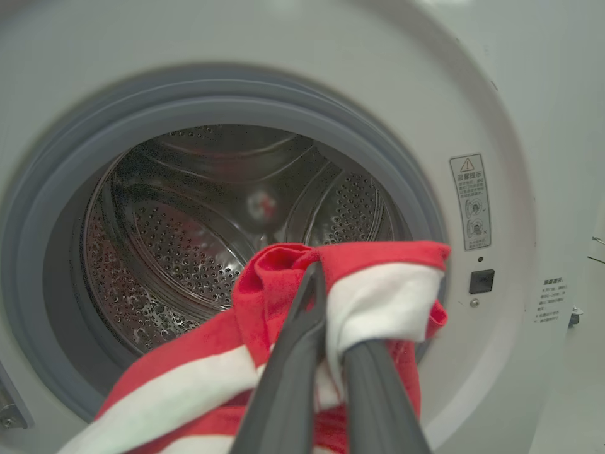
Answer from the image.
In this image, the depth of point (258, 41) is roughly 6.8 inches.
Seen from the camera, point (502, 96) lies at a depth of 7.3 inches.
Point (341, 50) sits 7.1 inches from the camera.
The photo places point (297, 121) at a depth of 7.5 inches.
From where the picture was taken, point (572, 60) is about 7.1 inches away.
